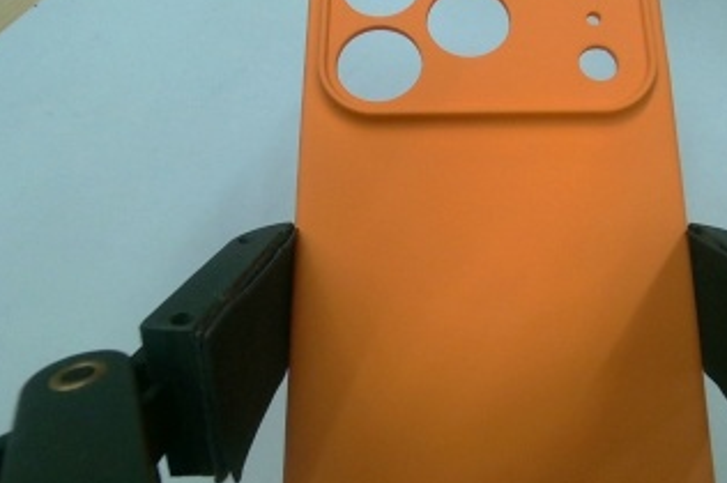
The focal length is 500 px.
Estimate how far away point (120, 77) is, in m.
0.269
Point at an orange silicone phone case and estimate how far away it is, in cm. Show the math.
Location: (498, 369)
Opposite edges: (297, 223), (684, 223)
Span in the image = 684 − 297 = 387 px
True span ≈ 6.6 cm
Distance from the camera = focal length × true span ÷ span in the image = 500 × 6.6 ÷ 387 = 8.5 cm
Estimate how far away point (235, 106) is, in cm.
24.9
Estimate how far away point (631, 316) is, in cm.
8.1
